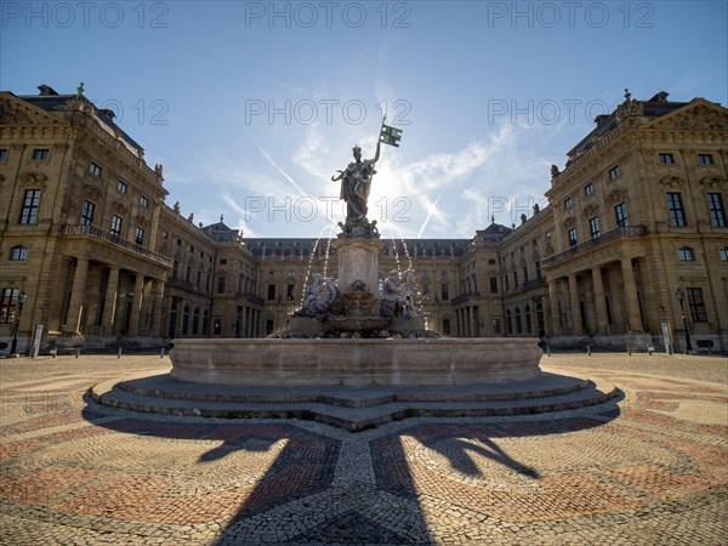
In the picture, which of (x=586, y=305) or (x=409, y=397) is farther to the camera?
(x=586, y=305)

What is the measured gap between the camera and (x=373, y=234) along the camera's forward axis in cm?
1387

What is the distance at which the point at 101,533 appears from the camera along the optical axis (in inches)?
100

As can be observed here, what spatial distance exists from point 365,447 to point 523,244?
52164mm

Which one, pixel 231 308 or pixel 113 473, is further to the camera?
pixel 231 308

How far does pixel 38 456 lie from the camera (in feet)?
13.6

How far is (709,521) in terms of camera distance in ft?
8.96

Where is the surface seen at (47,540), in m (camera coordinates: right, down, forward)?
(-2.34, 1.98, 2.44)

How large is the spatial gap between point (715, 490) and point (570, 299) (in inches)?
1463

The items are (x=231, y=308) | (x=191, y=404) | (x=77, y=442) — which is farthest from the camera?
(x=231, y=308)

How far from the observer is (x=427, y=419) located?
5.91m

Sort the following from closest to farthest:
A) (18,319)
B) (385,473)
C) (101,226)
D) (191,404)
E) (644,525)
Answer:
(644,525) → (385,473) → (191,404) → (18,319) → (101,226)

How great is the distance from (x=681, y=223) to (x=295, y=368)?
36.0 metres

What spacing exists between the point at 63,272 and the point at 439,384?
1332 inches

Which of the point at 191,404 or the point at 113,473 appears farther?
the point at 191,404

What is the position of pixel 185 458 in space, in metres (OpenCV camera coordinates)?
(-2.23, 2.31, 4.10)

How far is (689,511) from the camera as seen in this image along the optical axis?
2885 mm

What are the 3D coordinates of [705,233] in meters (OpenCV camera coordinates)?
(28.24, -3.26, 27.17)

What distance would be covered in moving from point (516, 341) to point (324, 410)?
536cm

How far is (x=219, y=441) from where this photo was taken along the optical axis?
4762 millimetres

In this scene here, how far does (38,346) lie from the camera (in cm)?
2148

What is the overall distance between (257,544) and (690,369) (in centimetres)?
1853

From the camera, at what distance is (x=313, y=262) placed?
2643 inches
